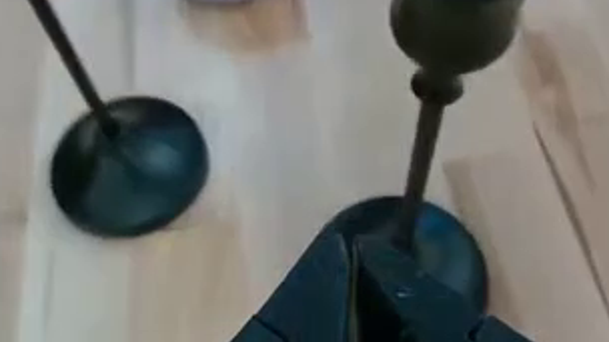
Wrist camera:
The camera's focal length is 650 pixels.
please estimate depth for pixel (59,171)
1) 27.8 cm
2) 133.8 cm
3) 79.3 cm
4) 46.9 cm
1
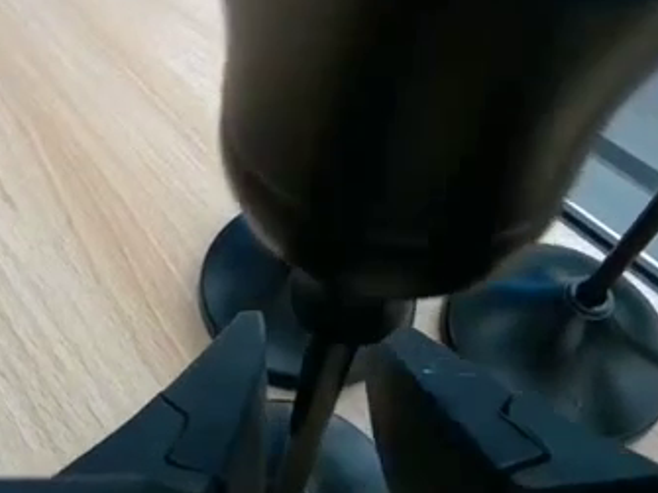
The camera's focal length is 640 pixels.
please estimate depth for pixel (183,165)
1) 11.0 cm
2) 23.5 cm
2
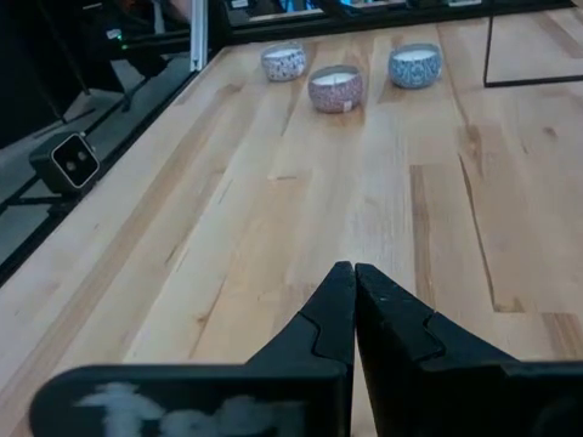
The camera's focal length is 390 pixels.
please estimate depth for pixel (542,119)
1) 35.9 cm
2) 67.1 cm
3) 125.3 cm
1
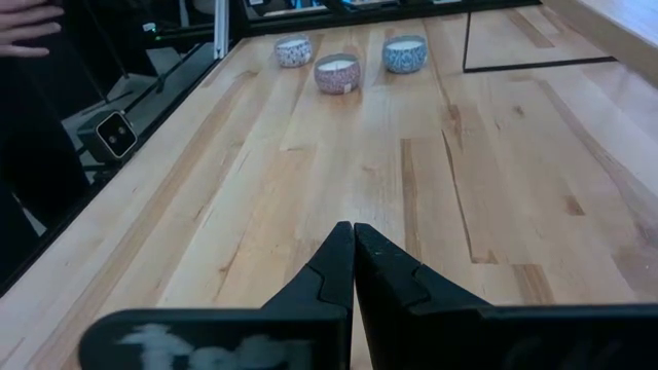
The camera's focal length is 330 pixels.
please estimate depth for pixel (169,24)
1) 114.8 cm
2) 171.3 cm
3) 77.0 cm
3
